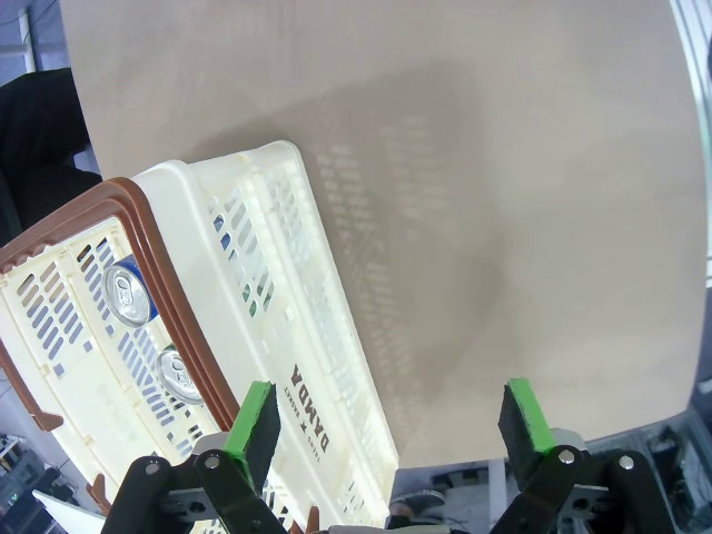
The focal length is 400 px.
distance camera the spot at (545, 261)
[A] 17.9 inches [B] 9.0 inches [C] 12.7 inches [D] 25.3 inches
C
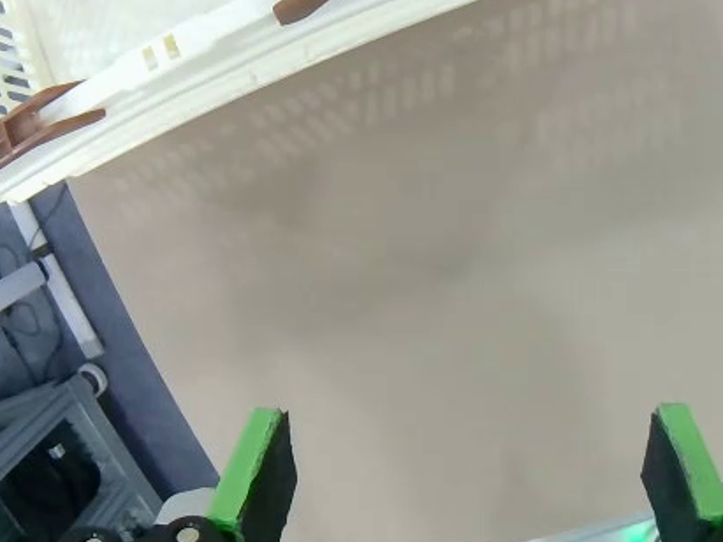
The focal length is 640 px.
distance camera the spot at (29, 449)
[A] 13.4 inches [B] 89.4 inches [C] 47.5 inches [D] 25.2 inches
C
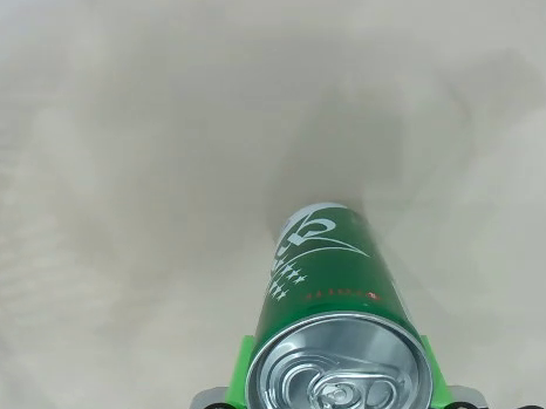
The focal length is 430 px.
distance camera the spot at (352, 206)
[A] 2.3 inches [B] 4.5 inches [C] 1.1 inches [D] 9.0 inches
D
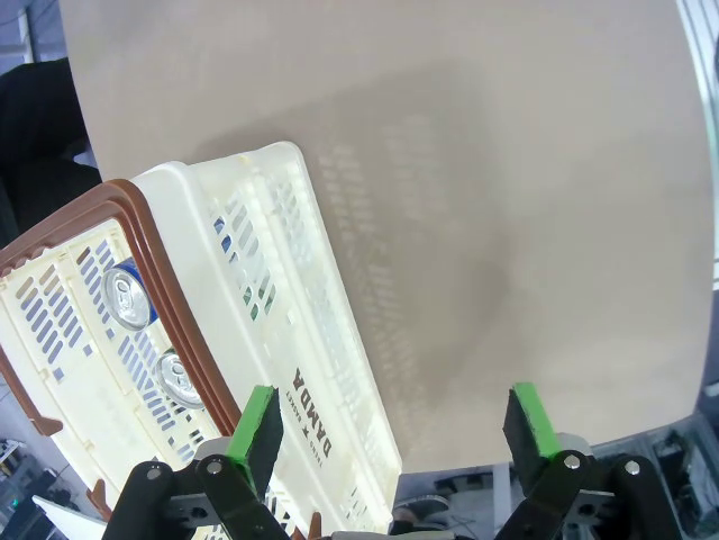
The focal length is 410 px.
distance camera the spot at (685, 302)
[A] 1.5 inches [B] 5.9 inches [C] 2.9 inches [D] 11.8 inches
D
